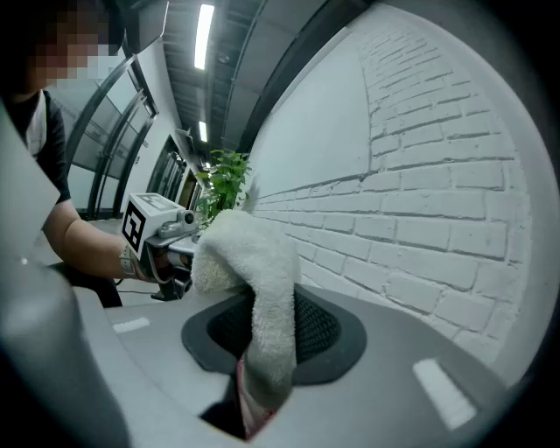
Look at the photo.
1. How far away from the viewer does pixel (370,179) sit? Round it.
0.33 meters.
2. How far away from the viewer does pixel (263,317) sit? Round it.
0.08 meters.
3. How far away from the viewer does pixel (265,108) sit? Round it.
2.42 meters.
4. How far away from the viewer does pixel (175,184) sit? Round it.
4.41 meters.
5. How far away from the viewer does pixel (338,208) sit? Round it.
0.42 meters.
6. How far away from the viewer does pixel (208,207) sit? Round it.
1.28 meters.
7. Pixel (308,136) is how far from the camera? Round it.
0.72 meters.
